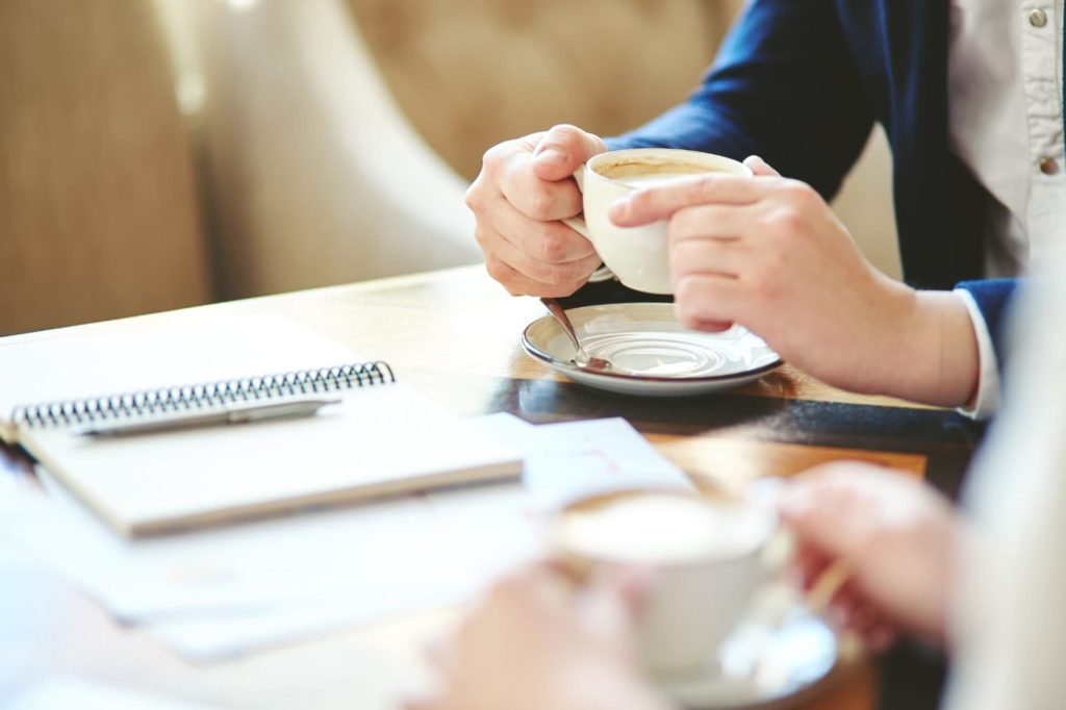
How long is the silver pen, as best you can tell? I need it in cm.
Around 13.6 cm.
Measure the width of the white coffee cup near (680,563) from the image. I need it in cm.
Around 8.2 cm.
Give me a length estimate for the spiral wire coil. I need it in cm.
Around 20.5 cm.
